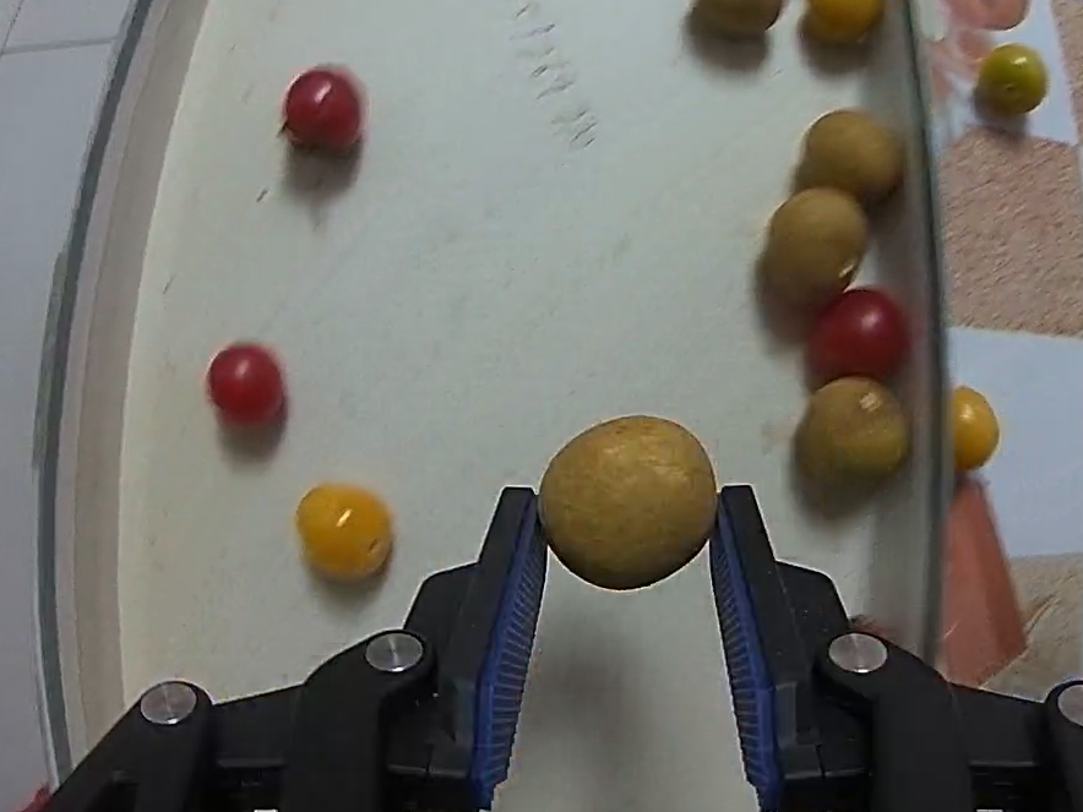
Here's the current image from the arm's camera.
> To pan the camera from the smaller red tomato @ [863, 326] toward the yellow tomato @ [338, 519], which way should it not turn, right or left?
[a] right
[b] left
[a]
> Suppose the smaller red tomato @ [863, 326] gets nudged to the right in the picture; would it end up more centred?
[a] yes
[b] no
[b]
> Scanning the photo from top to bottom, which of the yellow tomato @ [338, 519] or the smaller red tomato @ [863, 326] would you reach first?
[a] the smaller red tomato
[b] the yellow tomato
[a]
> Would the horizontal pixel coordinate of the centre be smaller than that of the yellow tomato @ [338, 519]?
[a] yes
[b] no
[b]
